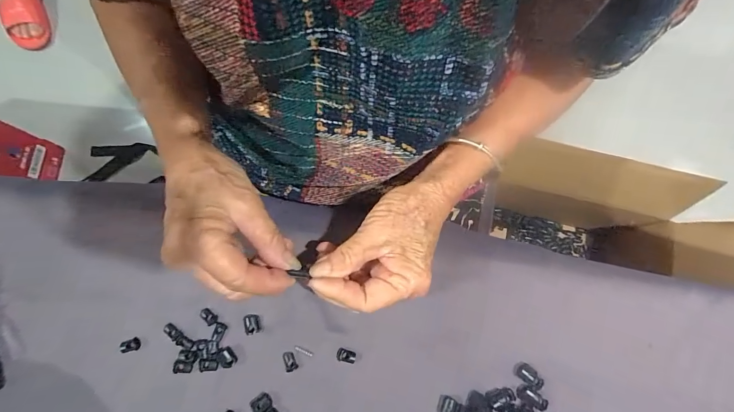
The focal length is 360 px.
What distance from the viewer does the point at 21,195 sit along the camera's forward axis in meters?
0.313

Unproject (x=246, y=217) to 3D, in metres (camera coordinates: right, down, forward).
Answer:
(-0.079, 0.007, 0.236)

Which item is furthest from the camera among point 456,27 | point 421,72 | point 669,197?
point 669,197

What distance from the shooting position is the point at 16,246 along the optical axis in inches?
12.27

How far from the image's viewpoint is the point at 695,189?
567 millimetres

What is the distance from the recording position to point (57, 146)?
83.3cm

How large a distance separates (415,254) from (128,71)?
25.5cm

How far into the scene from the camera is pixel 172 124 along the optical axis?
0.249 metres

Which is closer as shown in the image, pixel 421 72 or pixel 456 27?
pixel 456 27

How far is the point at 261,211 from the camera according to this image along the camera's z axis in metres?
0.243

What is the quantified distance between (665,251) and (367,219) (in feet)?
2.175

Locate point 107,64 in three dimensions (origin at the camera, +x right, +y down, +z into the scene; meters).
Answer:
(-0.740, -0.403, 1.031)

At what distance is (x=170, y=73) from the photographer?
0.267 metres

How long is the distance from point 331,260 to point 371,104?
11.5 cm

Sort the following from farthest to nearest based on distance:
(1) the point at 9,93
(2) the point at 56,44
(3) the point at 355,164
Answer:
1. (2) the point at 56,44
2. (1) the point at 9,93
3. (3) the point at 355,164

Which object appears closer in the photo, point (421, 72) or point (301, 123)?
point (421, 72)

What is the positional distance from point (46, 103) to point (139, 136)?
0.813 ft

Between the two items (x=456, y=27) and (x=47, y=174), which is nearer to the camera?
(x=456, y=27)

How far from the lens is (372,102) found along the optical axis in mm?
252

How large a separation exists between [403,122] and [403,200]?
5.6 cm

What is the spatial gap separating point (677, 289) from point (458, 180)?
0.235 metres

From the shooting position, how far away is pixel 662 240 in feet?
2.152

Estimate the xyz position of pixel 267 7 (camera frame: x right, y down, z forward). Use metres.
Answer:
(-0.052, -0.104, 0.189)
